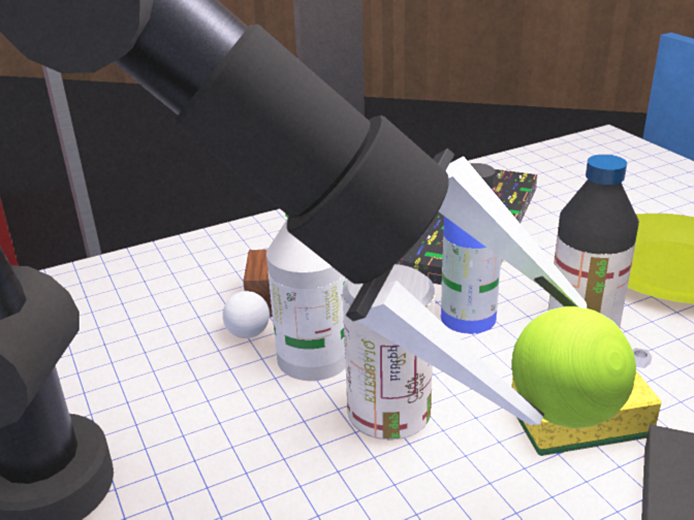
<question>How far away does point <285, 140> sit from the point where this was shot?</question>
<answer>14.4 in</answer>
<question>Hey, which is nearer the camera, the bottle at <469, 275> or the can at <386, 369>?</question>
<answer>the can</answer>
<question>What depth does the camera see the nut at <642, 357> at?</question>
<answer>26.5 in</answer>
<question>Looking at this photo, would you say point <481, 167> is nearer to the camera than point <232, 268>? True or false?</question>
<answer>true</answer>
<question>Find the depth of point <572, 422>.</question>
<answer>17.0 in</answer>
